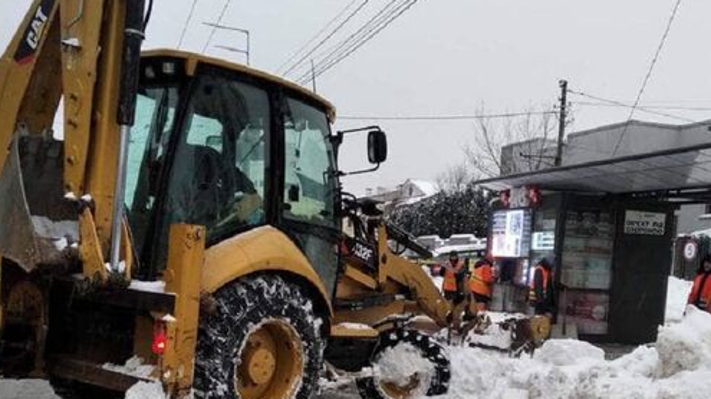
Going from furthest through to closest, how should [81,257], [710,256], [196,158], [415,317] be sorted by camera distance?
[710,256], [415,317], [196,158], [81,257]

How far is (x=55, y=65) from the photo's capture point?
17.0ft

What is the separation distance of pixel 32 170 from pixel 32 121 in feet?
1.18

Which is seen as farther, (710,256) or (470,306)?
(710,256)

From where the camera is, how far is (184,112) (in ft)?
17.5

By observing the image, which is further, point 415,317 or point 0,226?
point 415,317

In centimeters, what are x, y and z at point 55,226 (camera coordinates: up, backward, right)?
(-17, -484, -186)

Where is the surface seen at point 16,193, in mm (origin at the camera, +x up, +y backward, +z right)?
(39, -4860, -2111)

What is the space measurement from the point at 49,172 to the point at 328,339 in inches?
92.8

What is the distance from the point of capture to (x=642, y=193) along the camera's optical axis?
1269cm

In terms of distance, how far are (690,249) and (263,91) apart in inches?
652

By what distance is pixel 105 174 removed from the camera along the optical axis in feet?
15.6

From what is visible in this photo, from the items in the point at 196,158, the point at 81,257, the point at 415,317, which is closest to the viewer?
the point at 81,257

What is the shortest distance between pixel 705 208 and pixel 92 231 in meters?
34.2

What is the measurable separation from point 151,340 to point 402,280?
3.13 metres

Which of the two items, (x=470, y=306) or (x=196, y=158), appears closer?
(x=196, y=158)

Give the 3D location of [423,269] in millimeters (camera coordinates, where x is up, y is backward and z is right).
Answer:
(-711, -7906, 687)

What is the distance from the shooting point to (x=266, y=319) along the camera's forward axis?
515 cm

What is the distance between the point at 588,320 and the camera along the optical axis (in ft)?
41.3

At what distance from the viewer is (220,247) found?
17.0 ft

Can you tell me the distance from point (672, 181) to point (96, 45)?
29.0ft

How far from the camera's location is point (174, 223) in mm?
5295

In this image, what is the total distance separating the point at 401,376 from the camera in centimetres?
680
